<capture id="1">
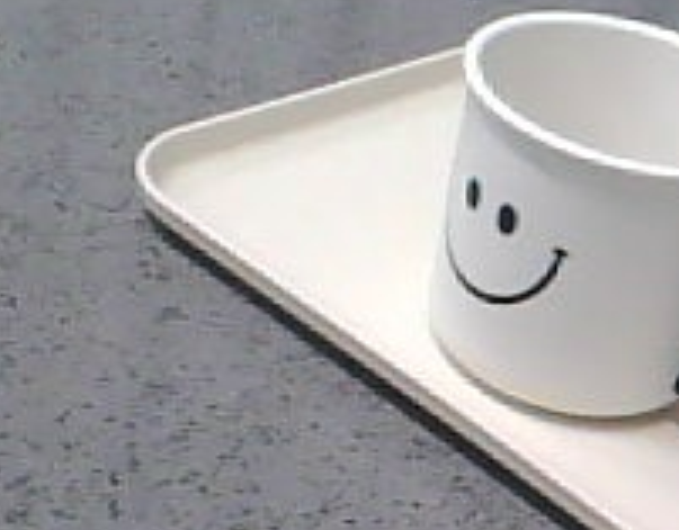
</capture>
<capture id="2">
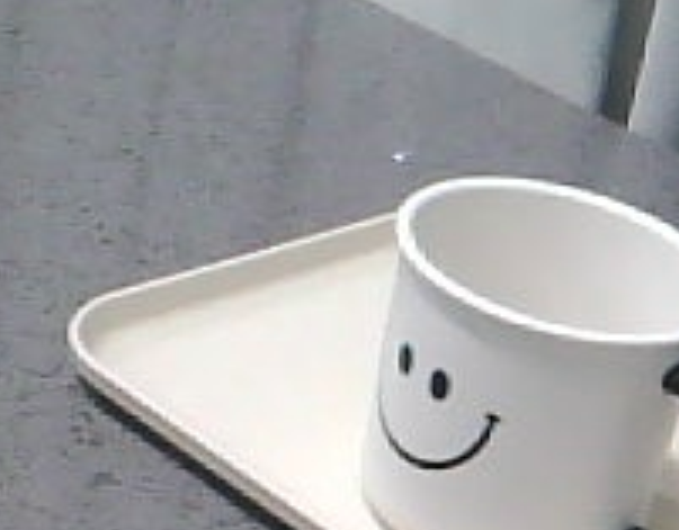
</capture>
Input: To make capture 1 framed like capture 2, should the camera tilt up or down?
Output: up
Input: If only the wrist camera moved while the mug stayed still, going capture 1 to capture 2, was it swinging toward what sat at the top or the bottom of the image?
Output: the top
